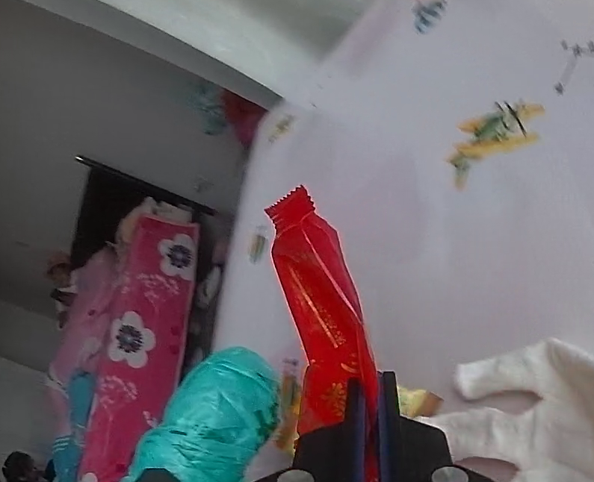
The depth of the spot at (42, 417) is 3.26 metres.
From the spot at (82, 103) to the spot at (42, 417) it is 2.72 metres.
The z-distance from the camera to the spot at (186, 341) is 2.28 metres.
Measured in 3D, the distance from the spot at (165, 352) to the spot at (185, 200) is 0.84 metres.
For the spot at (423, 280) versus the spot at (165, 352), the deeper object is the spot at (165, 352).
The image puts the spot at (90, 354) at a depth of 2.19 metres.
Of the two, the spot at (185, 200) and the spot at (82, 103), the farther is the spot at (185, 200).
